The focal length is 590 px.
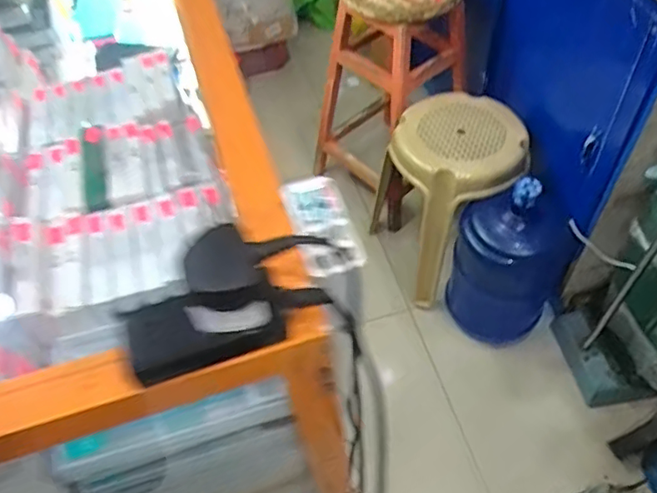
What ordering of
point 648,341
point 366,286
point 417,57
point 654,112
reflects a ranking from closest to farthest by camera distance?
point 654,112 < point 648,341 < point 417,57 < point 366,286

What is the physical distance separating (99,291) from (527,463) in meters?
1.304

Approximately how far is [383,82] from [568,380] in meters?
1.014

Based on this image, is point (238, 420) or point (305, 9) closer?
point (238, 420)

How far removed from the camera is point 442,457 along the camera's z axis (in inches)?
59.65

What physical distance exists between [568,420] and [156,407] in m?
1.396

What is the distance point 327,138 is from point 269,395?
1588 millimetres

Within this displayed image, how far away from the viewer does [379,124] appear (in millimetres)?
2185

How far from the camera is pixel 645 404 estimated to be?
4.864ft

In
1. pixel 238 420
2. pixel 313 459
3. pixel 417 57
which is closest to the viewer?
pixel 238 420

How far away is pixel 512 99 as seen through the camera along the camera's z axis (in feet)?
5.643

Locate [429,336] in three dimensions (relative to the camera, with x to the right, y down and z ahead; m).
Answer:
(0.289, 0.256, 1.702)

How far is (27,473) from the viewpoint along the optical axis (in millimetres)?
419

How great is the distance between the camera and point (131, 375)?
364 mm

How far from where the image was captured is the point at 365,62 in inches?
68.20

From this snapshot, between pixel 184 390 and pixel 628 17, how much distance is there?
109.6 cm

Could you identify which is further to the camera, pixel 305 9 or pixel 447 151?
pixel 305 9

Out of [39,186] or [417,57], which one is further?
[417,57]

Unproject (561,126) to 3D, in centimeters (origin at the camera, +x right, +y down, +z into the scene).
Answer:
(58.5, -30.0, 149.2)

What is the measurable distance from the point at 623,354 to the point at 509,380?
30.4 cm

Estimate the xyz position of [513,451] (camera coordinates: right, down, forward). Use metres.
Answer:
(0.473, 0.525, 1.519)

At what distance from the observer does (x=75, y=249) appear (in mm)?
532

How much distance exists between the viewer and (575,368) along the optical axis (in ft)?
5.154
